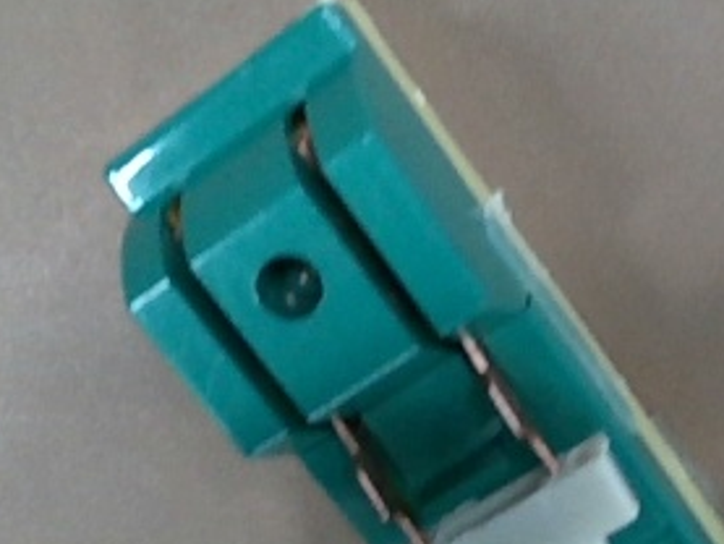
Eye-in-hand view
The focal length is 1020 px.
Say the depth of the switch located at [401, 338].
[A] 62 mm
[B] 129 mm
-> B
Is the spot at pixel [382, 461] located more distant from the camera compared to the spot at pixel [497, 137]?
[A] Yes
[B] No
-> B
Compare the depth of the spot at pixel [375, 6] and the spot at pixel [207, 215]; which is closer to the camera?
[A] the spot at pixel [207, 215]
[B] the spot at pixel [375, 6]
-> A
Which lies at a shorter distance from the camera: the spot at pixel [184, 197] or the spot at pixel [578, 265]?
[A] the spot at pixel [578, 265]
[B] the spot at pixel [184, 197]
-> B
